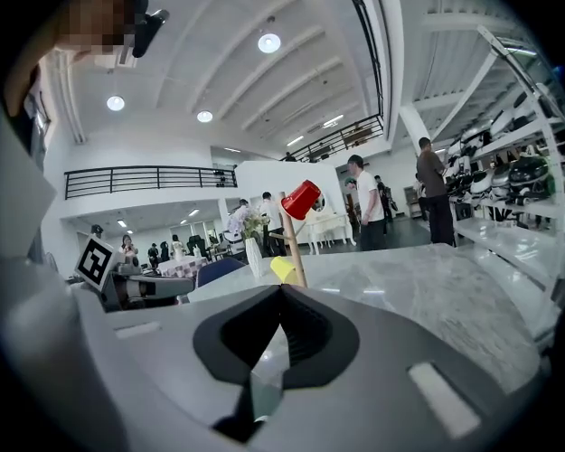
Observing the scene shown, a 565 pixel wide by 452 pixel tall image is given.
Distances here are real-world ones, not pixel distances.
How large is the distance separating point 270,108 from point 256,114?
0.704m

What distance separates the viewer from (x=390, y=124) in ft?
7.369

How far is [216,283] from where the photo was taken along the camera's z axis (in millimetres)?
730

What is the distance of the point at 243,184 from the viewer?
5082 mm

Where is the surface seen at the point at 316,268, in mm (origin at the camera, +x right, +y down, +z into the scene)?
(167, 206, 643)

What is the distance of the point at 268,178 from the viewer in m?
4.383

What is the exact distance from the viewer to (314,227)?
9.193 feet

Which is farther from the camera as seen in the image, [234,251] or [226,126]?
[226,126]

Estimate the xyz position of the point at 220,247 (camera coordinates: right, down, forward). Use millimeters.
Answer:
(-2002, 697, 4162)

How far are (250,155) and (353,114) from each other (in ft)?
18.757

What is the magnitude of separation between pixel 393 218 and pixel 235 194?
19.900 ft

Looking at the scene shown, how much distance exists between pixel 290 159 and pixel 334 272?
5.775 m

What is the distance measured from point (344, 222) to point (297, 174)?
1934 millimetres

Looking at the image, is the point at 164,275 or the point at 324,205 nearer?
the point at 164,275

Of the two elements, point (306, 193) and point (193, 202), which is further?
point (193, 202)

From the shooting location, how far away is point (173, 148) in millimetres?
3639

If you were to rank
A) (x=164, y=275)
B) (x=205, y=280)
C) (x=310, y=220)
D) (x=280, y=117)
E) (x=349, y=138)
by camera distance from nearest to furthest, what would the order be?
(x=205, y=280)
(x=164, y=275)
(x=310, y=220)
(x=349, y=138)
(x=280, y=117)

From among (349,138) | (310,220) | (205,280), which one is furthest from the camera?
(349,138)

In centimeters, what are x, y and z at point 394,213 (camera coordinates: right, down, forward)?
(391.1, -38.4, 397.9)

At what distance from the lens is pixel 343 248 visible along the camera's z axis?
2.935 meters

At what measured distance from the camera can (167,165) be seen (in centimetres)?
354.3

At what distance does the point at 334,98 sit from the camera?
457.6cm

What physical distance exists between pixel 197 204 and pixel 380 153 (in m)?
6.660
